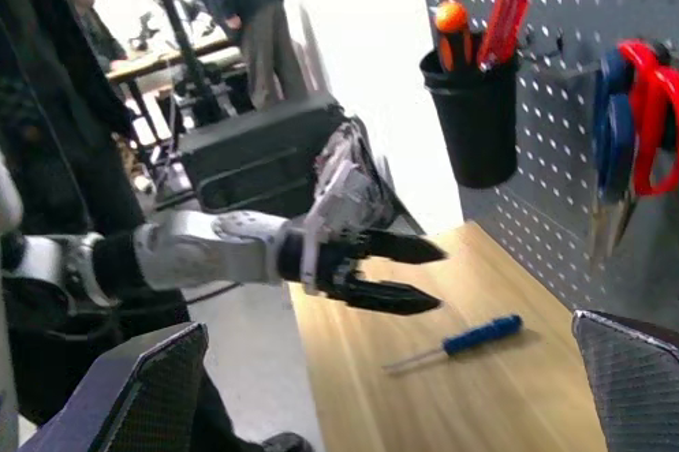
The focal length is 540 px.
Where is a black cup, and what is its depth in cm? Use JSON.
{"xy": [476, 103], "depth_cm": 41.9}
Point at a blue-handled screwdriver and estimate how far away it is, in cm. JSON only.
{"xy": [506, 327], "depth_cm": 54.9}
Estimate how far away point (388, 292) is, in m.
0.457
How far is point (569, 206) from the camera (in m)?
0.489
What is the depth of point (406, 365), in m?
0.554
